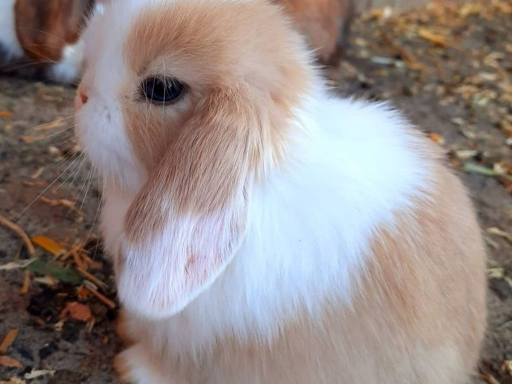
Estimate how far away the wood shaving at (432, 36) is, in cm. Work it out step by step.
Edge pixels: (417, 31), (447, 45)
True size ~ 3.4 cm
Apparent size = sqrt((447 - 417)**2 + (45 - 31)**2) = 33 px
Focal length ~ 650 px
Depth = focal length * true size / apparent size = 650 * 3.4 / 33 = 67.0 cm
